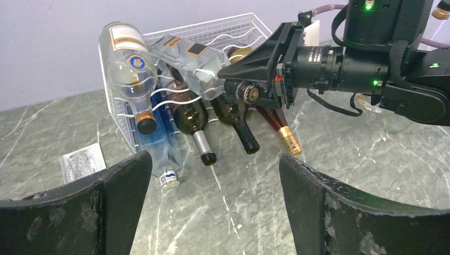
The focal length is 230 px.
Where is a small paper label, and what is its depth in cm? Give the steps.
Location: (127, 39)
Endpoints: (111, 37), (142, 39)
Size in the image = √((142 - 111)² + (39 - 37)²) = 31 px
True size ≈ 5.6 cm
Distance from the camera = focal length × true size / size in the image = 230 × 5.6 / 31 = 41.5 cm
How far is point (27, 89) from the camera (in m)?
0.551
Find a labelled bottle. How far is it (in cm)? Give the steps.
Location: (128, 65)
Endpoints: (108, 85), (155, 69)
Size in the image = √((155 - 108)² + (85 - 69)²) = 50 px
True size ≈ 8.7 cm
Distance from the camera = focal length × true size / size in the image = 230 × 8.7 / 50 = 40.0 cm
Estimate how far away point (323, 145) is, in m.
0.518
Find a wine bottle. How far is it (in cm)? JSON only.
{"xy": [230, 108], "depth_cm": 49.5}
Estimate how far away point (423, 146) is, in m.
0.520
